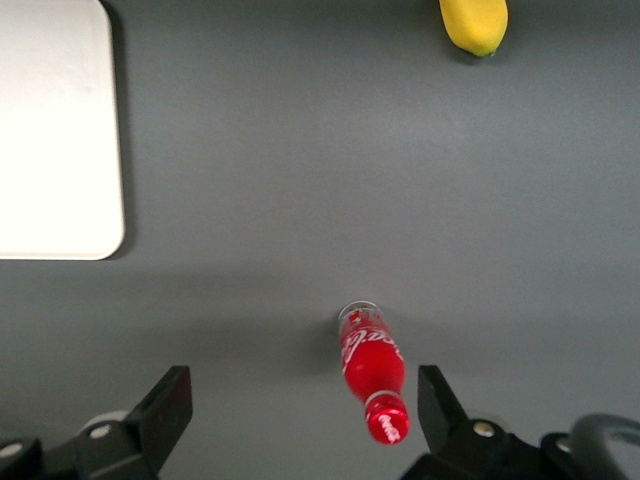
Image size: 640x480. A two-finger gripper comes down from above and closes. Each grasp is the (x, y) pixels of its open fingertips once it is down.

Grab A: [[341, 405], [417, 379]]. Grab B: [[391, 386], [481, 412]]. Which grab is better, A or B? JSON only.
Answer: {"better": "A", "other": "finger_hits_object"}

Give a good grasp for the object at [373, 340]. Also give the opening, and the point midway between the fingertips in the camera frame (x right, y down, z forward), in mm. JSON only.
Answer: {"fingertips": [[346, 402], [413, 382]], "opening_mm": 50, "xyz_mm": [39, 108, 273]}

